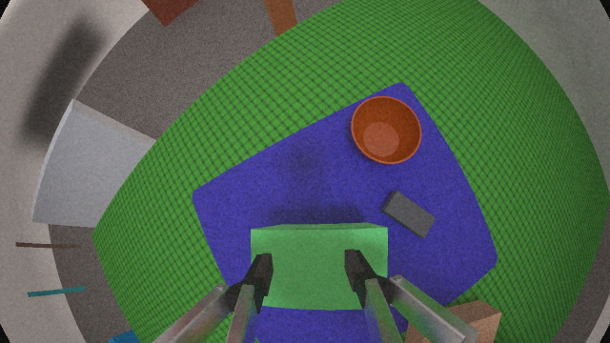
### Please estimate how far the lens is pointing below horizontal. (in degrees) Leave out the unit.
76

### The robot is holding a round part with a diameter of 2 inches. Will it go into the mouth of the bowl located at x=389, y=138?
yep

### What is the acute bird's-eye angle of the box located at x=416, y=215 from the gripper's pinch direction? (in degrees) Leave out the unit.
38

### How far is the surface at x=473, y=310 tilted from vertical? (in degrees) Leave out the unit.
0

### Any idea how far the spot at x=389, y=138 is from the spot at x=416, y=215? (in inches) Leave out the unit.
5

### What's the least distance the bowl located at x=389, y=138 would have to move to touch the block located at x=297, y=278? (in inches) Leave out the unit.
3

